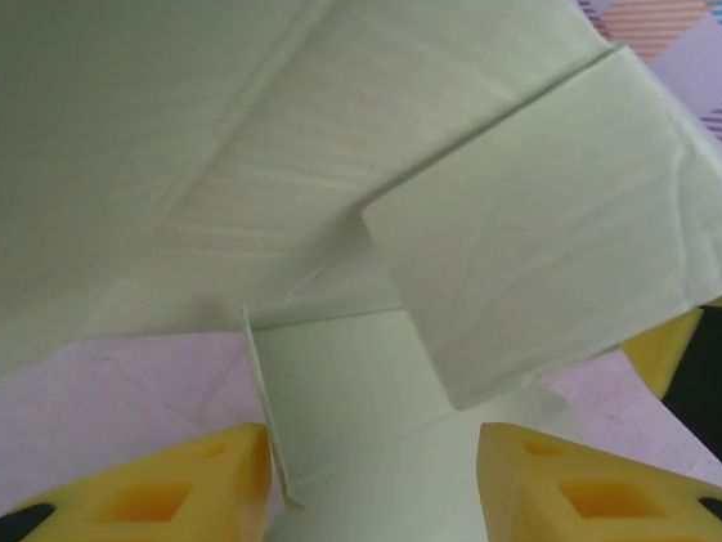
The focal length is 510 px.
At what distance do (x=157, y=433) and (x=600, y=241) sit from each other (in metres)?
0.17

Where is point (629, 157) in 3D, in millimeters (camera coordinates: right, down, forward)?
(37, -16, 68)

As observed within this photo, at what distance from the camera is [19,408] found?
0.574 ft

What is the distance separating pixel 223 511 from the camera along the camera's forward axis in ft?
0.22

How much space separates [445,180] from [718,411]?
144mm

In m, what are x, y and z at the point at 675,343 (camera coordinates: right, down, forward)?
(0.106, 0.024, 0.168)

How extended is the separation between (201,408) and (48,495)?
0.446 feet

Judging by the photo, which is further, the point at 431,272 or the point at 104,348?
the point at 104,348

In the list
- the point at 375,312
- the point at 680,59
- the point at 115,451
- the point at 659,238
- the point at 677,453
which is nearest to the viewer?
the point at 659,238

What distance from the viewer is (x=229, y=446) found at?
0.08m

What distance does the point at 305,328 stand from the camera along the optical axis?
0.19m

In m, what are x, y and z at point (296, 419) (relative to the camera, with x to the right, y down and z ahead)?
(-0.022, 0.051, 0.176)

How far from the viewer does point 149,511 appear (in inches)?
2.91

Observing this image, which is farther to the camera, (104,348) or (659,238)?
(104,348)

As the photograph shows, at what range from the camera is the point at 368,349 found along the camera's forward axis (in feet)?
0.69

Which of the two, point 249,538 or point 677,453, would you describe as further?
point 677,453

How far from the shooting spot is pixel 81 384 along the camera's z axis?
0.19 metres

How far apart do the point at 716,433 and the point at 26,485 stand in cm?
22.5

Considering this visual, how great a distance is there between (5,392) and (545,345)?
183mm

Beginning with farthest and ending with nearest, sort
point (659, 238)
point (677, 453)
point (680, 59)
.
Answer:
point (680, 59) → point (677, 453) → point (659, 238)

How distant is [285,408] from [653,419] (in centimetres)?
25.2

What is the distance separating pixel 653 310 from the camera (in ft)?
0.22

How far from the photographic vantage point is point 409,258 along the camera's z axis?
0.08 m
